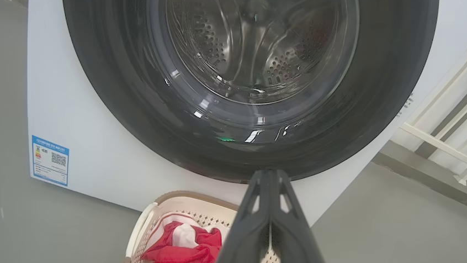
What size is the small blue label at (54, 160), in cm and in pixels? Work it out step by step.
True size ≈ 7.3 cm
Edges: (32, 159), (68, 161)
Size in the image = √((68 − 32)² + (161 − 159)²) = 36 px
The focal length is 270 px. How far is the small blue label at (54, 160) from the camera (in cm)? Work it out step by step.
Depth = focal length × true size / size in the image = 270 × 7.3 / 36 = 54.8 cm
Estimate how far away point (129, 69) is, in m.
0.387
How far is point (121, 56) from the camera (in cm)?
37.5
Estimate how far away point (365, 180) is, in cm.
130.8
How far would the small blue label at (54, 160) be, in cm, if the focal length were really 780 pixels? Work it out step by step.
Depth = focal length × true size / size in the image = 780 × 7.3 / 36 = 158.2 cm
